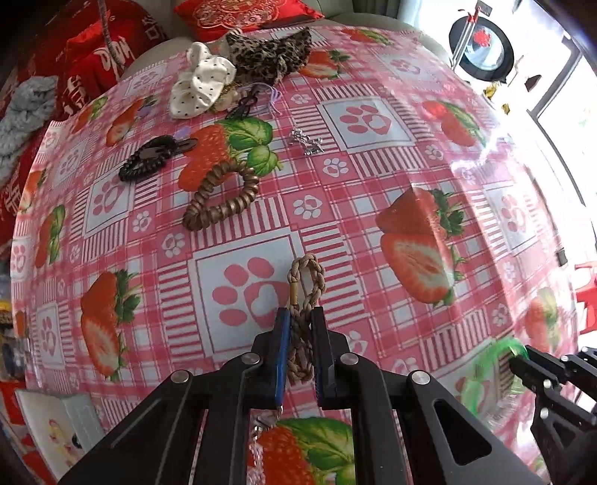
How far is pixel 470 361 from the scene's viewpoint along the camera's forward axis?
0.120 m

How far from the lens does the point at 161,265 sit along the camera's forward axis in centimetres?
14.0

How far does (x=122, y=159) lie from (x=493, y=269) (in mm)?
360

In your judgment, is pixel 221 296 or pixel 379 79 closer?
pixel 221 296

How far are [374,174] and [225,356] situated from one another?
0.162 meters

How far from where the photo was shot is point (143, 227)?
14.8 cm

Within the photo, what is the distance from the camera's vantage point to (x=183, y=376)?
0.064 m

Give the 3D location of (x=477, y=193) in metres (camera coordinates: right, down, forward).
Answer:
(0.159, -0.055, 0.158)

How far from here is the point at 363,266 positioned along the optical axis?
140mm

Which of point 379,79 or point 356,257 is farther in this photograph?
point 379,79

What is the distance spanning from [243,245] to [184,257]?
0.140 feet

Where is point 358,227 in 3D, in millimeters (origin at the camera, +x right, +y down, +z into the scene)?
(38, -18, 148)

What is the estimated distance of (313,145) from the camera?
16.7 cm

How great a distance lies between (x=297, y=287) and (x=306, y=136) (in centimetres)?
12.1

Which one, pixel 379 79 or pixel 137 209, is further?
pixel 379 79

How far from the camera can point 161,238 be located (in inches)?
5.72

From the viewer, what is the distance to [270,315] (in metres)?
0.132

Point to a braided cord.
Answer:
(304, 297)
